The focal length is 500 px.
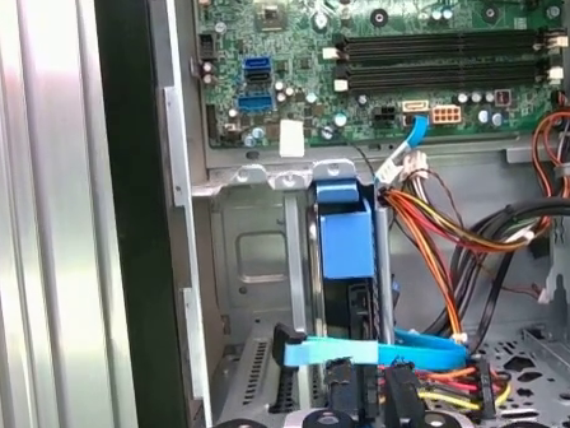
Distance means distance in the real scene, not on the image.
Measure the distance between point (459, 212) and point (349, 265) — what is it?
0.18 m

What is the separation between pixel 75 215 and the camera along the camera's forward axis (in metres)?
0.38

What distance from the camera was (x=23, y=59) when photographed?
0.37 m

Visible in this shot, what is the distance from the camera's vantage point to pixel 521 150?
1.121 feet

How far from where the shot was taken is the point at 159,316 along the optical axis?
19.8cm

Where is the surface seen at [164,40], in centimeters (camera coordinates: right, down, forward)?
(-4.5, -6.5, 19.2)

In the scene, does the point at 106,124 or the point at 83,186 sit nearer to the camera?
the point at 106,124

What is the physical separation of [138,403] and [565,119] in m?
0.31

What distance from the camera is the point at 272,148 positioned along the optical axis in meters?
0.35

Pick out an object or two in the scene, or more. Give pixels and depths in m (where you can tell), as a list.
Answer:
- disk [346,235]: 0.208 m
- blue cable [346,350]
- motherboard [372,17]: 0.333 m

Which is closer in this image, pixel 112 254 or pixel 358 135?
pixel 358 135

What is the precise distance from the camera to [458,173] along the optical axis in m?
0.35

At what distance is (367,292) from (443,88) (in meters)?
0.18

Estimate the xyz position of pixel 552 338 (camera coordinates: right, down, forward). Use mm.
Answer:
(200, 93, 359)

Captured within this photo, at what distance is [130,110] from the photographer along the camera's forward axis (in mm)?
190

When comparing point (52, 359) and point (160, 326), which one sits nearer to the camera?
point (160, 326)

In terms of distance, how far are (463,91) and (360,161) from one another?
0.09m

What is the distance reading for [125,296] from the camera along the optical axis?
0.20 metres
